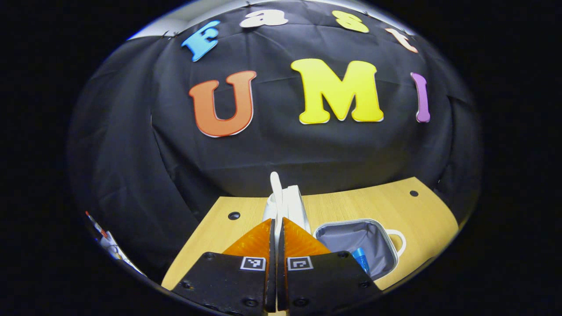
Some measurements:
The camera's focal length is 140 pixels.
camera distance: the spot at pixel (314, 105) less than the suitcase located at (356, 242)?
no
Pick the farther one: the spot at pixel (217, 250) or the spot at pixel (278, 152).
the spot at pixel (278, 152)
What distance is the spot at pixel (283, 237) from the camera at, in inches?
3.8 inches
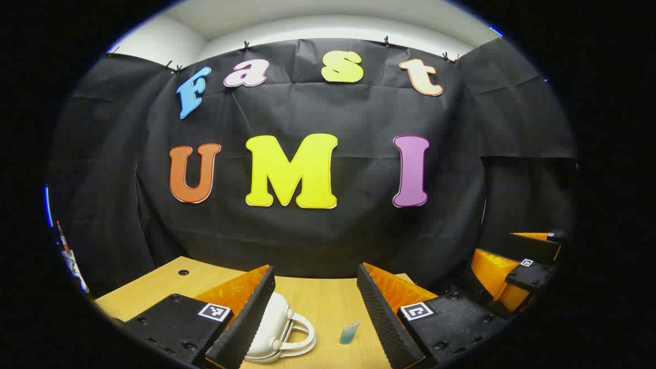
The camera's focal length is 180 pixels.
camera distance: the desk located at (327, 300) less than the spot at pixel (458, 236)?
yes
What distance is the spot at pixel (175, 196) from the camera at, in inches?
23.3 inches
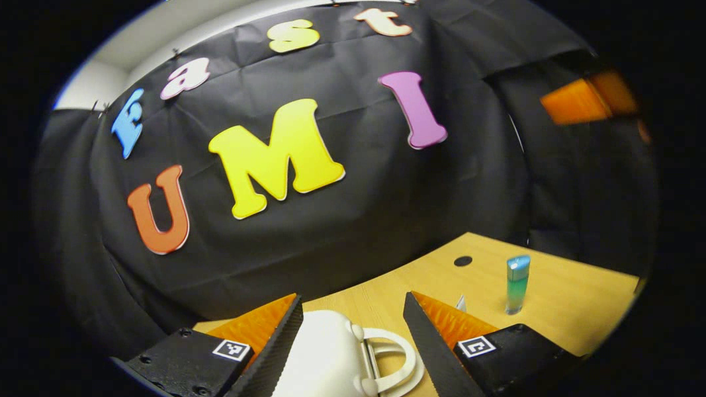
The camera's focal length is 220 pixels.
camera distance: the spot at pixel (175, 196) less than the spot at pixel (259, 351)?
no
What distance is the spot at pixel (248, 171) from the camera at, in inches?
20.8 inches
